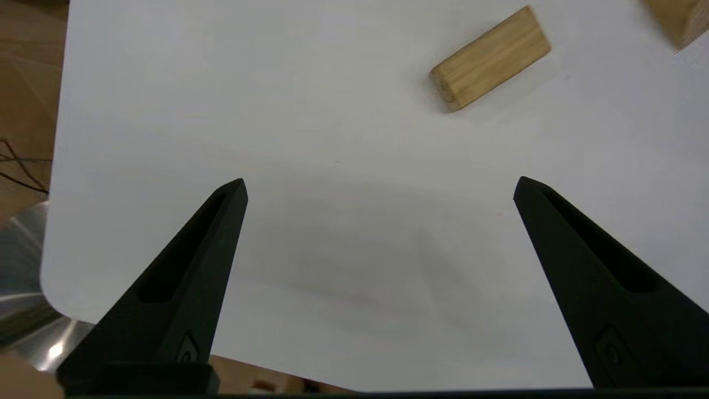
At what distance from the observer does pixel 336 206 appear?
0.817 ft

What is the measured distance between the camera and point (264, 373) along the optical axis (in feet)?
0.94

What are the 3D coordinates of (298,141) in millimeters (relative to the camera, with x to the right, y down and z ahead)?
(-41, -42, 243)

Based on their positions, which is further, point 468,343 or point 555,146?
point 468,343

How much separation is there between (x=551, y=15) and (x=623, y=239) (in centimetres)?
15.8

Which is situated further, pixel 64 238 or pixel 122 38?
pixel 64 238

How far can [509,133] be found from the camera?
0.24m

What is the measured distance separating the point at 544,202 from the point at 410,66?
153 millimetres

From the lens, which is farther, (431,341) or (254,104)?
(431,341)

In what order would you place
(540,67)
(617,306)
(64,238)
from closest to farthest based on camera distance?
(617,306) → (540,67) → (64,238)

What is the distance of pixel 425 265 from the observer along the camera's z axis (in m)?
0.25

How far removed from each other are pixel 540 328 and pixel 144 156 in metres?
0.31

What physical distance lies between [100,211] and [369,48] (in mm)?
222

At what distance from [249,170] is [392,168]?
0.10m

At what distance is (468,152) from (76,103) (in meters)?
0.27

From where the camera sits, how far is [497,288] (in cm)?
25.5

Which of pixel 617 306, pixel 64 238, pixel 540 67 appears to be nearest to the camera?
pixel 617 306

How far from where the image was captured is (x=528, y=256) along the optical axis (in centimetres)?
25.0

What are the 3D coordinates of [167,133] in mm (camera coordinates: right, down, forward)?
(-133, -48, 245)

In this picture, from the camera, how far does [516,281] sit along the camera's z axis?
0.25m

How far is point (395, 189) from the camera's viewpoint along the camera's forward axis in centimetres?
24.6

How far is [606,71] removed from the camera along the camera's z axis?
22.8 cm

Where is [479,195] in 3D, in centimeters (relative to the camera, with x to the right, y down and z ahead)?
(8.2, -0.6, 24.4)
